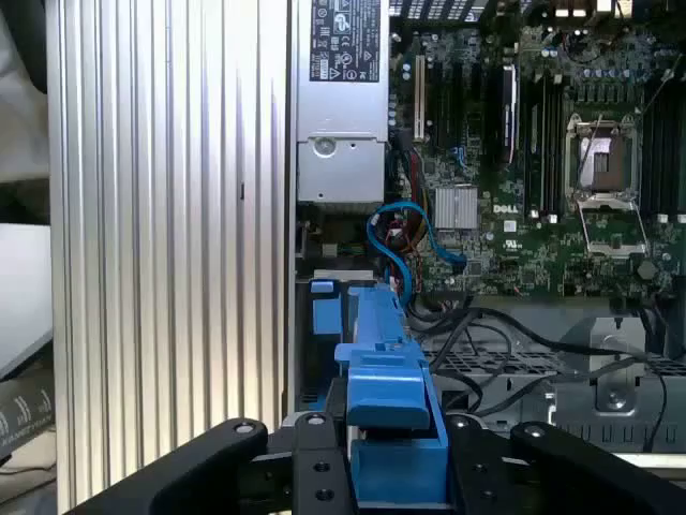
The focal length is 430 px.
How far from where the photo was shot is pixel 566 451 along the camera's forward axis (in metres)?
0.093

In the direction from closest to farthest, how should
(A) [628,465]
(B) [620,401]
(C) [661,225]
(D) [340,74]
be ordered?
(A) [628,465] < (D) [340,74] < (B) [620,401] < (C) [661,225]

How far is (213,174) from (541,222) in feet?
1.162

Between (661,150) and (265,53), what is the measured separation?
1.434 ft

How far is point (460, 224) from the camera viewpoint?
44.4cm

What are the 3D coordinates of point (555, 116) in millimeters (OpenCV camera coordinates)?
(220, -152, 434)

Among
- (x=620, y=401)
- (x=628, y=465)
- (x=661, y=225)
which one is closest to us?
(x=628, y=465)

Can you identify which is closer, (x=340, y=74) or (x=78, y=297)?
(x=340, y=74)

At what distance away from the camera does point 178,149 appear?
46.7 centimetres

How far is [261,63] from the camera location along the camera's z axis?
468 mm

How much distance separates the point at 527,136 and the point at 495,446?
410mm

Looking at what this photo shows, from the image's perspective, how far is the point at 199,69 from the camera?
18.32 inches

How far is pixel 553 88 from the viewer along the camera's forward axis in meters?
0.432

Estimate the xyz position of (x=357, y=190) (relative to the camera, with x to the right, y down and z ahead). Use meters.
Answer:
(0.011, -0.052, 0.306)

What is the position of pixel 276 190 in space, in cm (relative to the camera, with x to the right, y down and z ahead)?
(-7.4, -8.1, 47.3)

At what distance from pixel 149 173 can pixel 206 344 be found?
0.657 ft

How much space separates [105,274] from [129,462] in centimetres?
21.6

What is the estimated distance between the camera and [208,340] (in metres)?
0.474

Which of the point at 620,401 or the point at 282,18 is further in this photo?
the point at 282,18

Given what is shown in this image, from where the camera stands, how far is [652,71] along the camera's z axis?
0.438 metres

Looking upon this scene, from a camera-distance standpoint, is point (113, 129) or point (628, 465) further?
point (113, 129)

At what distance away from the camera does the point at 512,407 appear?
37.3cm

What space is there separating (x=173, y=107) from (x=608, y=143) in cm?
46.9
